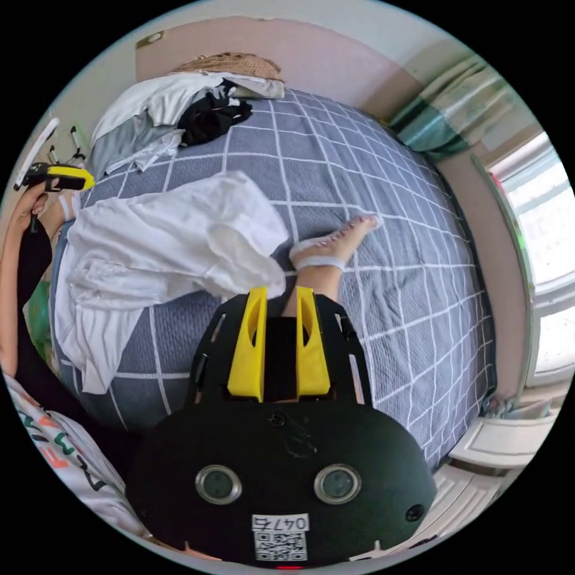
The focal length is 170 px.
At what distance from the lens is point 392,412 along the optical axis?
36.1cm

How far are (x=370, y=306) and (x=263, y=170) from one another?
1.549 ft

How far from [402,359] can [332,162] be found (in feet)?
2.19

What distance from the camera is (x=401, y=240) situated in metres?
0.48

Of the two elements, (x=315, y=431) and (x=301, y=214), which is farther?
(x=301, y=214)

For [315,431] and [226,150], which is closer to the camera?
[315,431]

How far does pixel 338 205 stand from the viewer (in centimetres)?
42.6

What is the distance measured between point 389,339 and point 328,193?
1.458 feet

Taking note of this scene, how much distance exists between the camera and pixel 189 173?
1.096ft

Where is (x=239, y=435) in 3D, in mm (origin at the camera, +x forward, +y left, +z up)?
(40, 16, -46)

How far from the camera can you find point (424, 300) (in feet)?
1.55

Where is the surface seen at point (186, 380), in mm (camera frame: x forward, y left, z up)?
(279, 213, -186)

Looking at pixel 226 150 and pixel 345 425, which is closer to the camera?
pixel 345 425

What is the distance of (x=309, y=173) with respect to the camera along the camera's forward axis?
429mm

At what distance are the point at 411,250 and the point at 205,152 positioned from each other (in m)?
0.74

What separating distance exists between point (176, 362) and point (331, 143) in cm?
85.5

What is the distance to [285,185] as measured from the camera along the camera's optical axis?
39.6cm

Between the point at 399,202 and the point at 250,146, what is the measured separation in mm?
577

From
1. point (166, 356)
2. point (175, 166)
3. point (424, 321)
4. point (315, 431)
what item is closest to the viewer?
point (315, 431)

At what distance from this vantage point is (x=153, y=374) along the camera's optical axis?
25.7 centimetres

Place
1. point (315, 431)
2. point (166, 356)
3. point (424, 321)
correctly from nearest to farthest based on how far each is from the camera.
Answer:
point (315, 431)
point (166, 356)
point (424, 321)

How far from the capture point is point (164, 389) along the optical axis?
0.844 feet

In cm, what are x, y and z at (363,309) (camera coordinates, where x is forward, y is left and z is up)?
(40.6, -19.4, -5.0)
